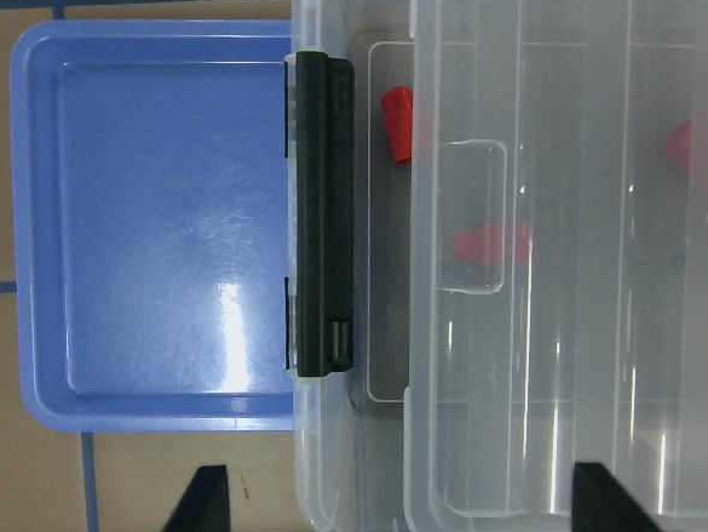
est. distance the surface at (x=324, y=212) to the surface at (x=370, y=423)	24.6 centimeters
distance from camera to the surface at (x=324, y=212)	31.0 centimeters
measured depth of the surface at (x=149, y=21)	44.4 centimeters
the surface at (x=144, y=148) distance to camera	47.5 centimeters
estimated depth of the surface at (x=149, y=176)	47.7 centimeters
